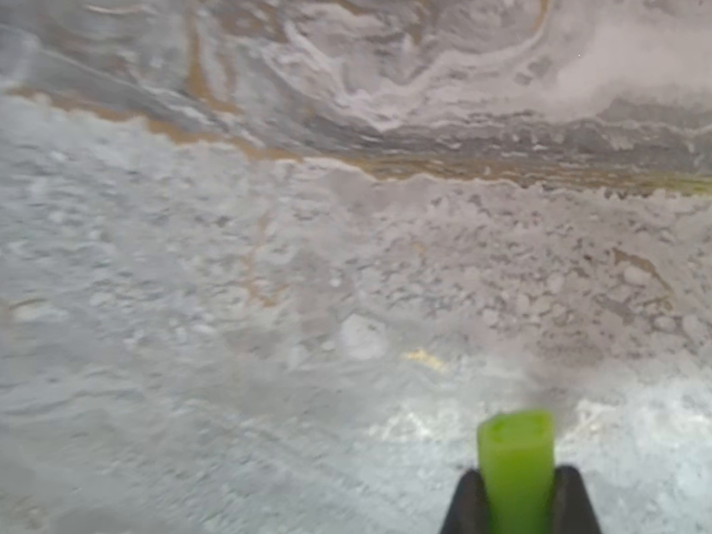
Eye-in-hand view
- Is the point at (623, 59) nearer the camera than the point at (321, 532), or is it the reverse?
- The point at (623, 59)
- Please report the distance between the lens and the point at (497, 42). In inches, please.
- 4 inches
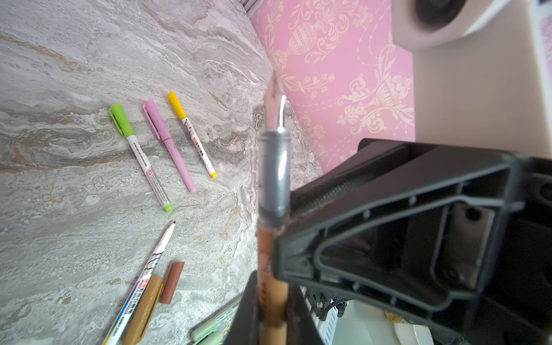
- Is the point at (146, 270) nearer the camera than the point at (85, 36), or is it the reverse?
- The point at (146, 270)
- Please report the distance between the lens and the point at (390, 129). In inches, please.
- 24 inches
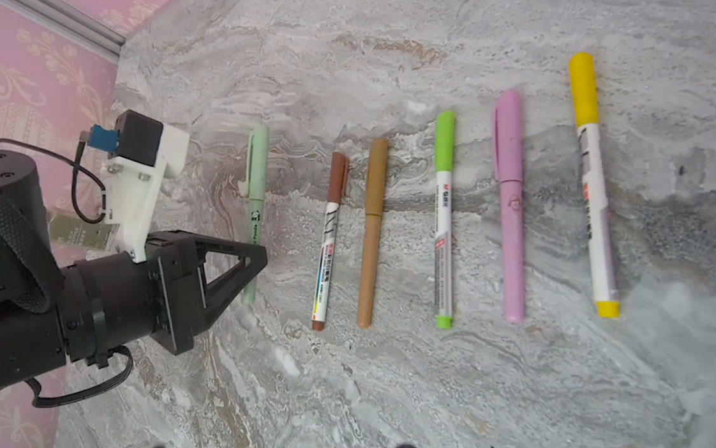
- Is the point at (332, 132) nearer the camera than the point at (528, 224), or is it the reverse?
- The point at (528, 224)
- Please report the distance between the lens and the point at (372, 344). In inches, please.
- 13 inches
